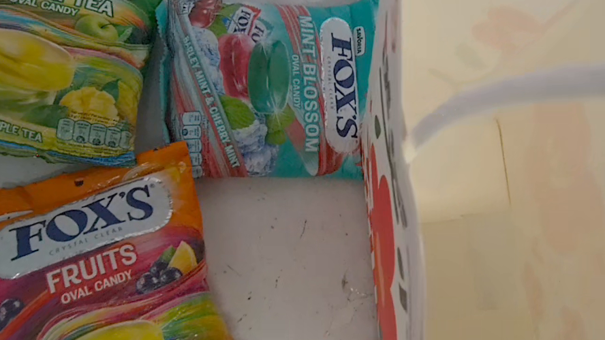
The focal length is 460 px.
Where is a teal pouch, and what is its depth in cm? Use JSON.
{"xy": [271, 85], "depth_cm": 32.3}
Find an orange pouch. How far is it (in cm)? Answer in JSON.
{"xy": [101, 306], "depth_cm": 25.1}
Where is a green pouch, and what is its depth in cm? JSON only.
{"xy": [22, 37], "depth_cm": 27.2}
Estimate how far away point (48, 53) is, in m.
0.28
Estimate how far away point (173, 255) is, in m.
0.27
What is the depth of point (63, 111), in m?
0.27
